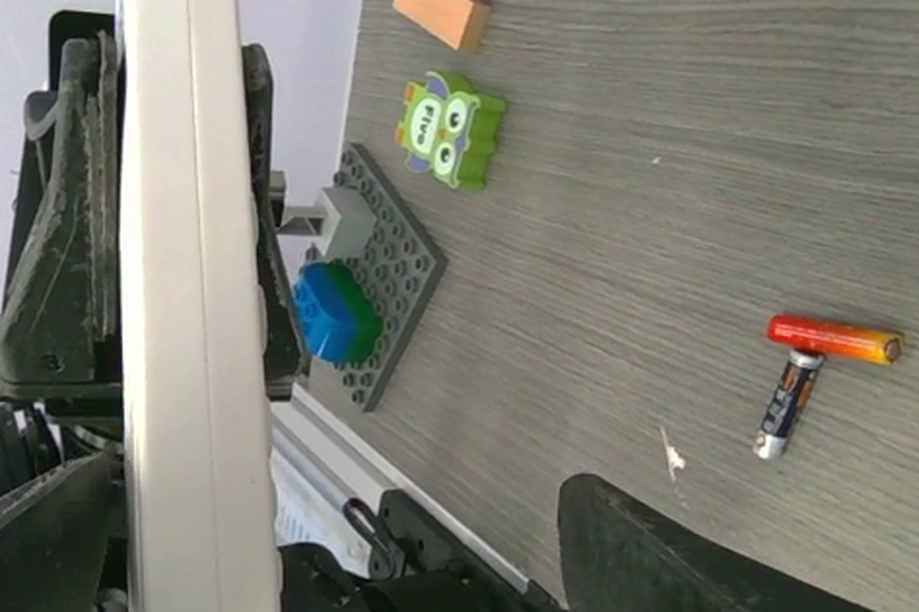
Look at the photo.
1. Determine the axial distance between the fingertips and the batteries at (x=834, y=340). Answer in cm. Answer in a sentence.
The forward distance from the fingertips along the gripper's axis to the batteries at (x=834, y=340) is 11.5 cm.
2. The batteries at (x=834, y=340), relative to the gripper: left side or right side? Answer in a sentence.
Aligning the TCP with the batteries at (x=834, y=340) requires a shift to the right.
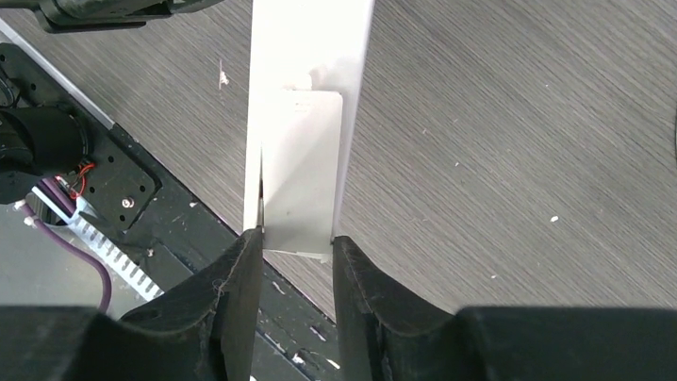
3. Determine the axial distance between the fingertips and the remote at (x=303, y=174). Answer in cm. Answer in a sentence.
The forward distance from the fingertips along the gripper's axis to the remote at (x=303, y=174) is 1.1 cm.
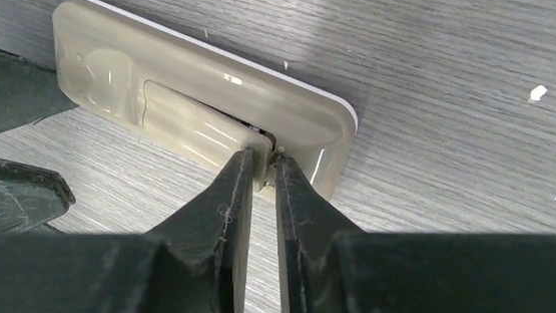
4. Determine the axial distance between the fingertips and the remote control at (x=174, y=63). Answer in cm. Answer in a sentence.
The forward distance from the fingertips along the gripper's axis to the remote control at (x=174, y=63) is 3.4 cm.
